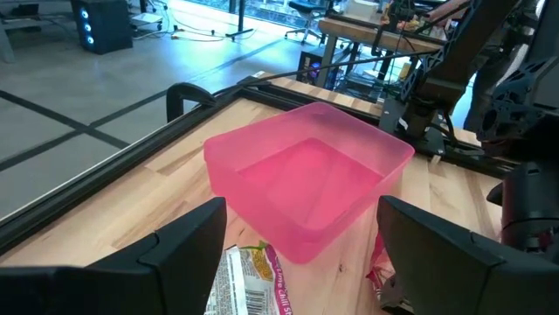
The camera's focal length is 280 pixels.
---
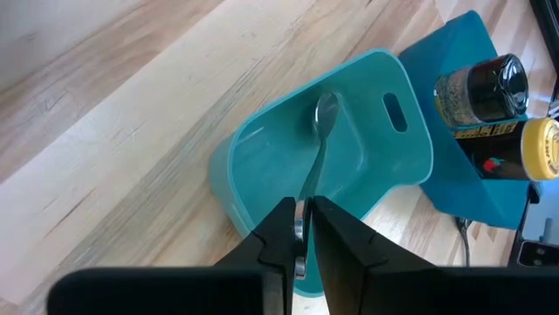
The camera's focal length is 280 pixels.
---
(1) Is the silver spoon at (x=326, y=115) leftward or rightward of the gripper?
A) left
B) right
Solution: B)
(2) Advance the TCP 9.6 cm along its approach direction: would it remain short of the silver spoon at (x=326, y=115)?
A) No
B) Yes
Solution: B)
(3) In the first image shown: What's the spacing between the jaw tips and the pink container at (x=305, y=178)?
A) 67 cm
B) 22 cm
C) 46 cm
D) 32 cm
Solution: D)
